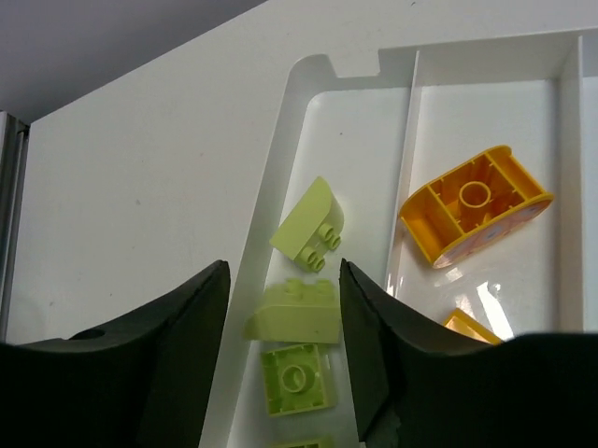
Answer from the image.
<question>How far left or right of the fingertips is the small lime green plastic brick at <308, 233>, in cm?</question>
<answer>right: 1.1 centimeters</answer>
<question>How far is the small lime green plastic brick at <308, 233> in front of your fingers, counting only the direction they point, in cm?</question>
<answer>about 4.3 centimeters</answer>
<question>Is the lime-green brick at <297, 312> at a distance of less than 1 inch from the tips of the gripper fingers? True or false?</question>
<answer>false</answer>
